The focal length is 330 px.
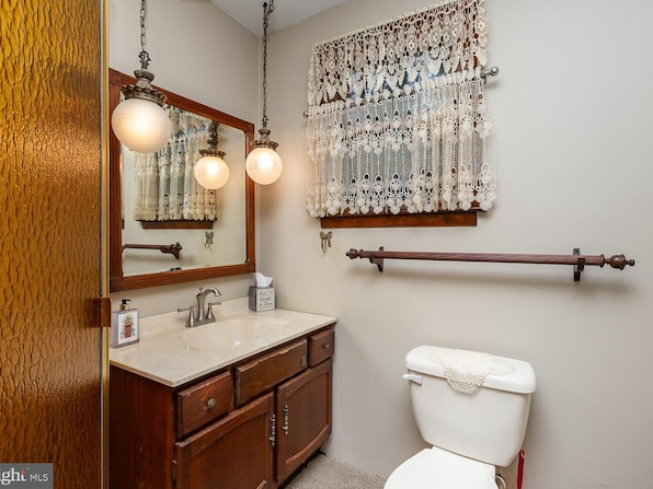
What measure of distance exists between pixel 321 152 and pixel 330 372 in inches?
47.8

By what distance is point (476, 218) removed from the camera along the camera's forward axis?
59.7 inches

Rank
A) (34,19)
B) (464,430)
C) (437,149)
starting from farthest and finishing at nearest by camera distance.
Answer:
1. (437,149)
2. (464,430)
3. (34,19)

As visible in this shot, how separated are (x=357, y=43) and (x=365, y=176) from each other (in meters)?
0.70

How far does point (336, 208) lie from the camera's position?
178cm

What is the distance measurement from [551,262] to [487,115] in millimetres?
673

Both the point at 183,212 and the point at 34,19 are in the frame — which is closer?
the point at 34,19

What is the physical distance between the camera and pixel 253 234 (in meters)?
2.10

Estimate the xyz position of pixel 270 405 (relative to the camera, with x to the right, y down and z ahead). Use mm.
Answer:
(-242, 690, 1432)

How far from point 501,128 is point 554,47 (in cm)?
35

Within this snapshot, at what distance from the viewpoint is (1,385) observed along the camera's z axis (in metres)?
0.49

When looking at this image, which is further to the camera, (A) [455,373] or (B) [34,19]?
(A) [455,373]

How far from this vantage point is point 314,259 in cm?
194

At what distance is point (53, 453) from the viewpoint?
606mm

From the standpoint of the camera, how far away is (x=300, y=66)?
78.4 inches

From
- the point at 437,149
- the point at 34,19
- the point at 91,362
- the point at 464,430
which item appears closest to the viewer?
the point at 34,19

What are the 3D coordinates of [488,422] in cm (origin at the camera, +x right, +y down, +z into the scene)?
(60, 66, 125)

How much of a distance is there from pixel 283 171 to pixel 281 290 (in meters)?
0.73

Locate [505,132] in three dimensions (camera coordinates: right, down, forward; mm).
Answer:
(772, -482, 1450)

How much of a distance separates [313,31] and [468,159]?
1.21m

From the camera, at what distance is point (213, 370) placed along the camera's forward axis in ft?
3.86

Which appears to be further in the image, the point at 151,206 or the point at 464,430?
the point at 151,206

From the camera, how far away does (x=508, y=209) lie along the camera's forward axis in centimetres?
145
